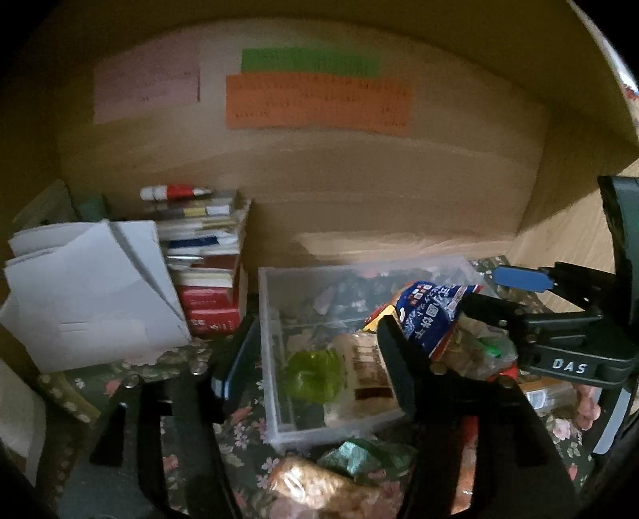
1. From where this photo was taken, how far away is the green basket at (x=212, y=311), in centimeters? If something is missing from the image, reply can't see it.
can't see it
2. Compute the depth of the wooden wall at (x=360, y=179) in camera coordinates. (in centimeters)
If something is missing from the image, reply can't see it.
28.2 centimetres
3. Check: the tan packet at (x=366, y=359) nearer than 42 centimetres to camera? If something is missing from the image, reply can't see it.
yes
